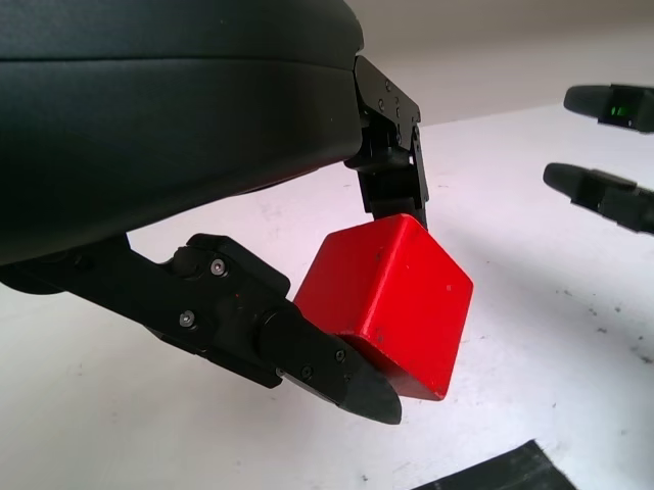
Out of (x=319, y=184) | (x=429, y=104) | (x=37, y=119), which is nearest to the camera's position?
(x=37, y=119)

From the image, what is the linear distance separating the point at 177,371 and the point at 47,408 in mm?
77

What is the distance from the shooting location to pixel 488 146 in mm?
473

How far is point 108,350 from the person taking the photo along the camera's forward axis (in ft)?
0.883

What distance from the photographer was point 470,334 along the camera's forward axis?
0.267 metres

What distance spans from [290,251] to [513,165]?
0.885 feet

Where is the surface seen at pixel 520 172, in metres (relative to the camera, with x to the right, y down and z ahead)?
(0.206, -0.074, 0.425)

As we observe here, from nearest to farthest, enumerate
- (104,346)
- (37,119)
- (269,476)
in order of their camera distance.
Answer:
(37,119)
(269,476)
(104,346)

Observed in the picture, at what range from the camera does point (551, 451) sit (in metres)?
0.205

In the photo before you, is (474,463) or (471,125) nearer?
(474,463)

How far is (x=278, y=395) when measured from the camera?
0.773 ft

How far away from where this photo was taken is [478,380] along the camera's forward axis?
0.239 meters

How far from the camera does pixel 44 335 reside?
11.18 inches

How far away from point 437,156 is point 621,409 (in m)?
0.305

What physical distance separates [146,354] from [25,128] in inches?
9.87

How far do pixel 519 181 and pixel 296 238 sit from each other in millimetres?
240

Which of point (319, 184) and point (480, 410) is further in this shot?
point (319, 184)

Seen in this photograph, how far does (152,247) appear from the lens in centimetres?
34.1

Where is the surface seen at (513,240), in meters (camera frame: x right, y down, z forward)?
(0.160, -0.001, 0.342)

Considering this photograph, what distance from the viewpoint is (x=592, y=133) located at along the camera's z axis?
492 millimetres

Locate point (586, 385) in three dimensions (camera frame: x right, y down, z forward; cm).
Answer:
(15.2, 8.5, 23.4)

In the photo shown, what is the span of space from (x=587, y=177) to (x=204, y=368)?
0.258m
